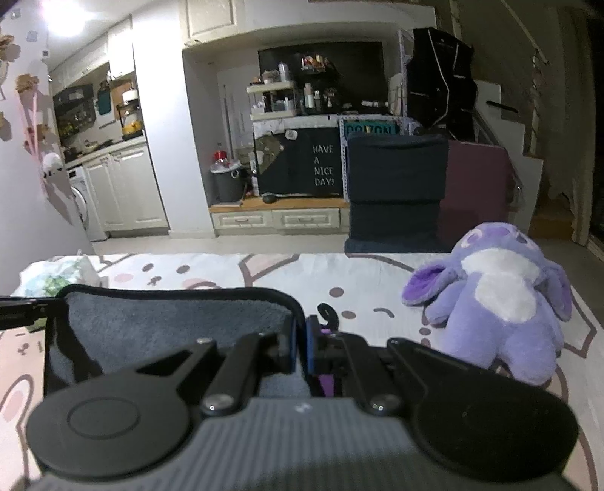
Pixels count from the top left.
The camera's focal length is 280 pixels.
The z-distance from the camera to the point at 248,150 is 7.3 feet.
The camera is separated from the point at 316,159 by 6.1 feet.
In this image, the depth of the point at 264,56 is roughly 5.8 feet.
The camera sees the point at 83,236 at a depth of 3.2 feet.
